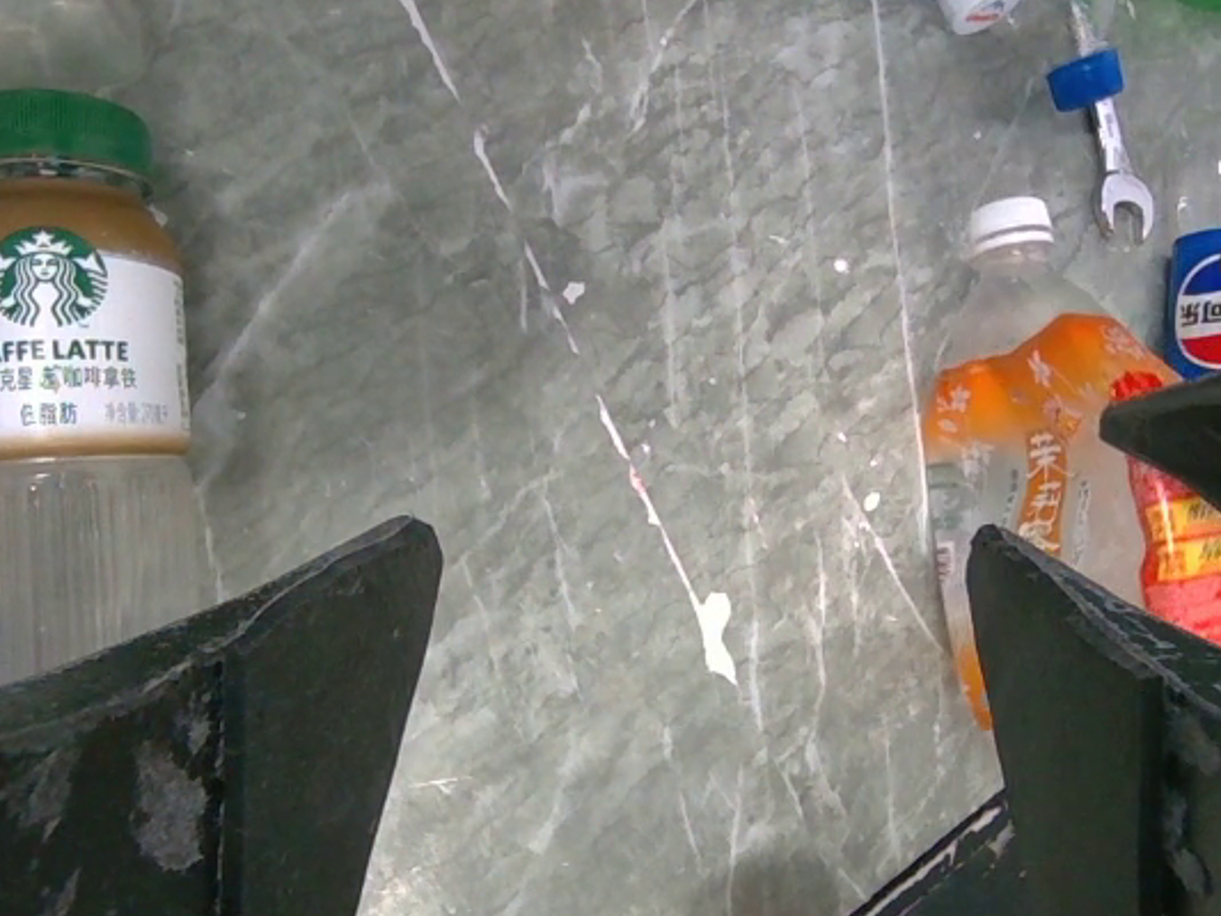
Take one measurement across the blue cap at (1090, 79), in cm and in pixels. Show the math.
Actual size ≈ 3.1 cm
Opposite edges: (1052, 93), (1121, 68)
Size in the image = √((1121 - 1052)² + (93 - 68)²) = 73 px
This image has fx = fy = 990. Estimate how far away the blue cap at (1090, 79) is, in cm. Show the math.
Distance from the camera = focal length × actual size / size in the image = 990 × 3.1 / 73 = 42.0 cm
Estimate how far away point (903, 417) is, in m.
0.404
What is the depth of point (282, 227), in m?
0.308
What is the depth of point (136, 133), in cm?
26.4
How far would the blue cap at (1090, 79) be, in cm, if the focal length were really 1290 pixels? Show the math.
Distance from the camera = focal length × actual size / size in the image = 1290 × 3.1 / 73 = 54.8 cm
